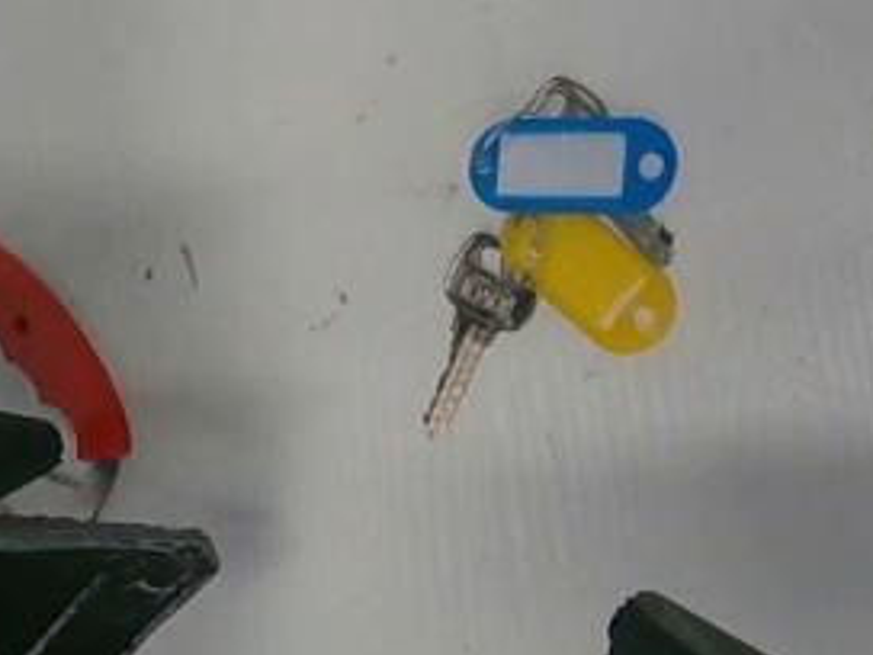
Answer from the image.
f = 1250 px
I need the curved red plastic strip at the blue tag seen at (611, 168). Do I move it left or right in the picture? right
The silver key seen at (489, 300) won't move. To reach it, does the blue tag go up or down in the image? down
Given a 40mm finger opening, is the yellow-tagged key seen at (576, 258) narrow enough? yes
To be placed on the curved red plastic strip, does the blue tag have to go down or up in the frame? down
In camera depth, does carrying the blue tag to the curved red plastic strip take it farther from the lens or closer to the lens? farther
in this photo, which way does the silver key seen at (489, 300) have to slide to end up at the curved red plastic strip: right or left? left
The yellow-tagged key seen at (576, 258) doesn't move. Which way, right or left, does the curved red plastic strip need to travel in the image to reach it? right
